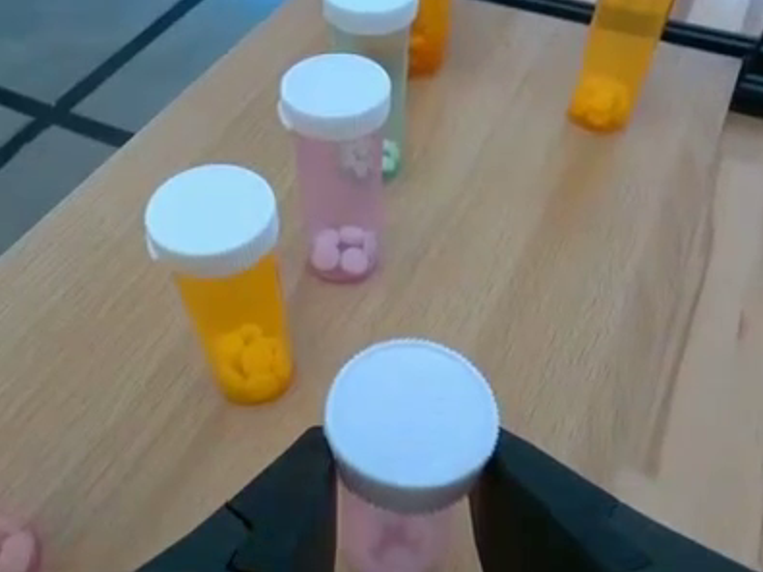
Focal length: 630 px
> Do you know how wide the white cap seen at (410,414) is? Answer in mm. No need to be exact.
26
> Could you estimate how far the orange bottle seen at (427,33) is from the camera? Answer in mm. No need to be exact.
243
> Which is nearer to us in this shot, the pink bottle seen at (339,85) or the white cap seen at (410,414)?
white cap
